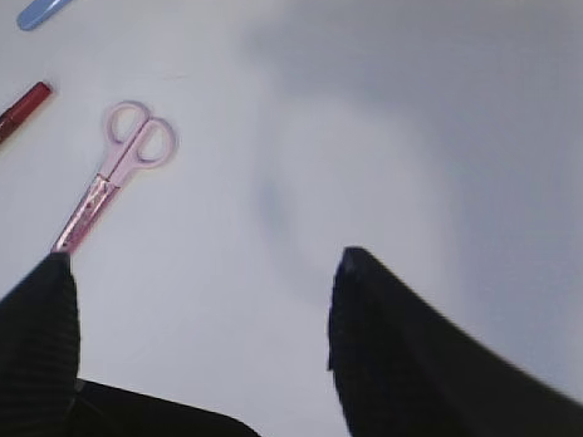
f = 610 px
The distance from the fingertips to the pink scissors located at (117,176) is 0.302 m.
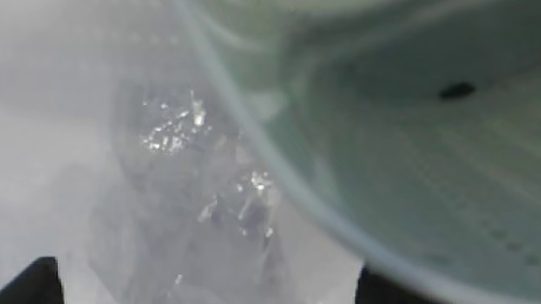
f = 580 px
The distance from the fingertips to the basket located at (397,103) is 0.062 m.
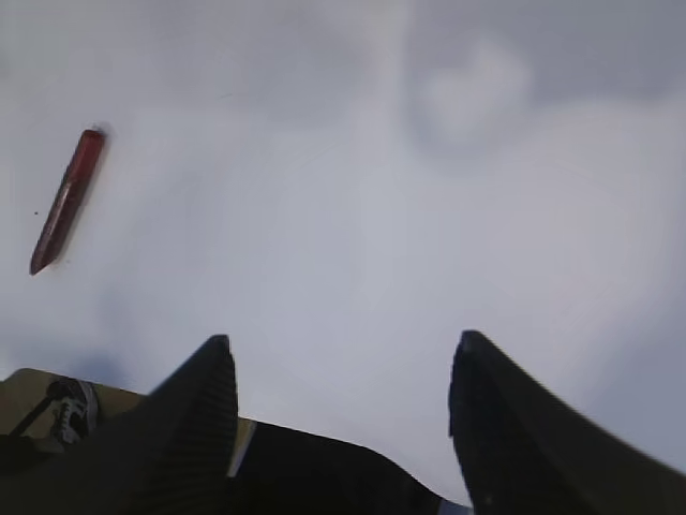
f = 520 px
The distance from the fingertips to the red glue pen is 0.294 m.
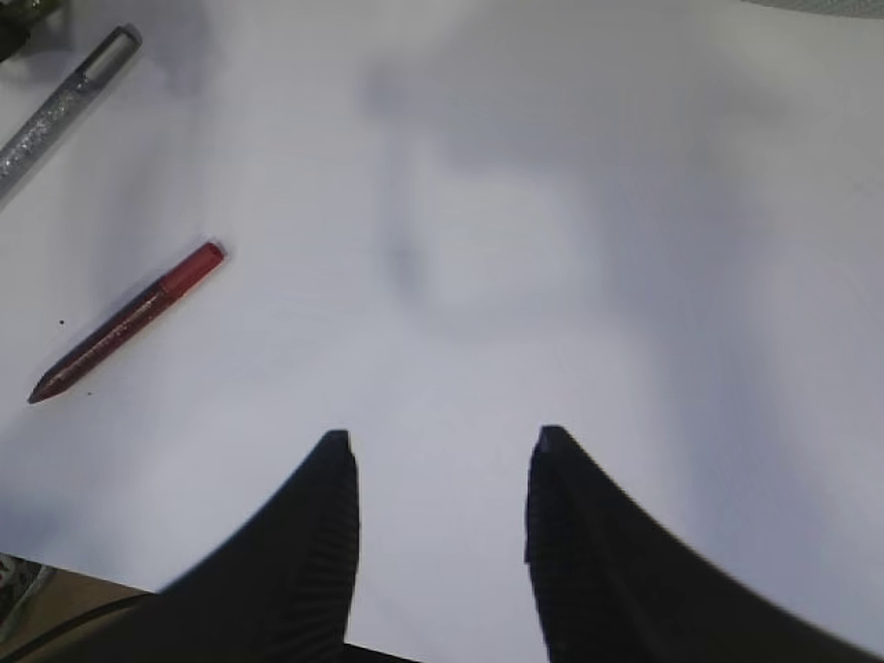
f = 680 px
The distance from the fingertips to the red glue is 0.281 m.
